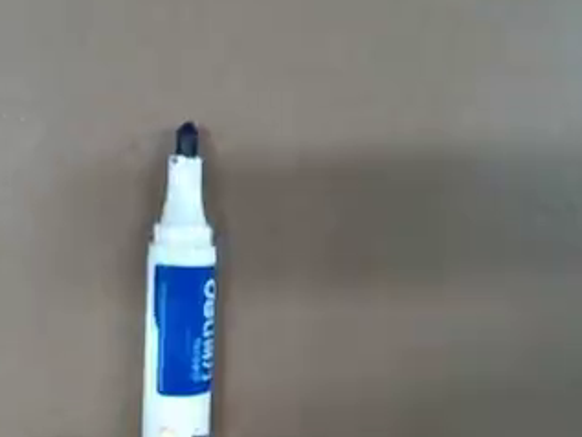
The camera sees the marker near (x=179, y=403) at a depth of 14.4 cm.
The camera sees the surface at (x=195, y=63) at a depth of 16.0 cm.
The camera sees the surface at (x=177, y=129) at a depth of 15.9 cm.
